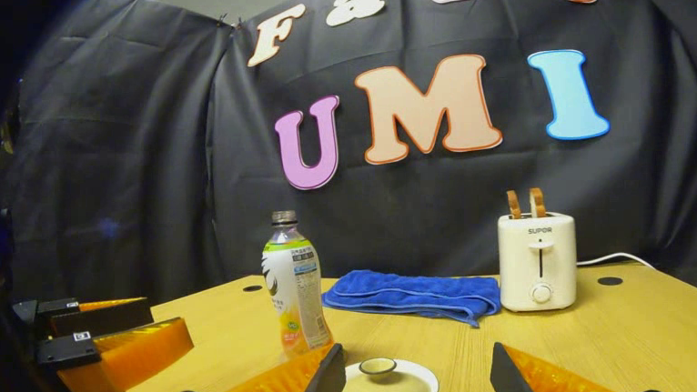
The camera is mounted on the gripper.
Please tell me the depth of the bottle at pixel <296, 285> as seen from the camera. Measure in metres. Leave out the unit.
0.290

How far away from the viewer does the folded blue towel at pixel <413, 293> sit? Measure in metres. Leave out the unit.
0.477

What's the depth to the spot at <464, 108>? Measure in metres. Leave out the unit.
0.711

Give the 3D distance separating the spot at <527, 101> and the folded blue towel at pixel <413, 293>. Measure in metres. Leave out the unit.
0.614

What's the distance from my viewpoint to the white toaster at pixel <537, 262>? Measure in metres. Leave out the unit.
0.347

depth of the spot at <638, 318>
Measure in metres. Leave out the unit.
0.209

